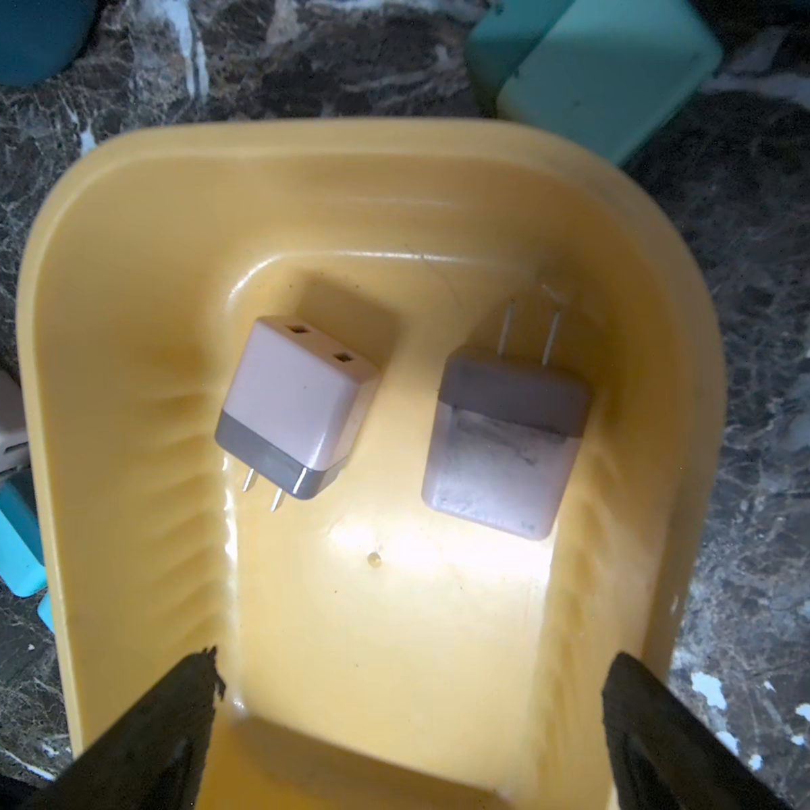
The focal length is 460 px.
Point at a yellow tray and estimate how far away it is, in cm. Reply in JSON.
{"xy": [418, 639], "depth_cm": 18.1}
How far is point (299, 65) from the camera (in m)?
0.150
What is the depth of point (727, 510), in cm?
14.3
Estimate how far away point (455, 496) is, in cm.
13.7
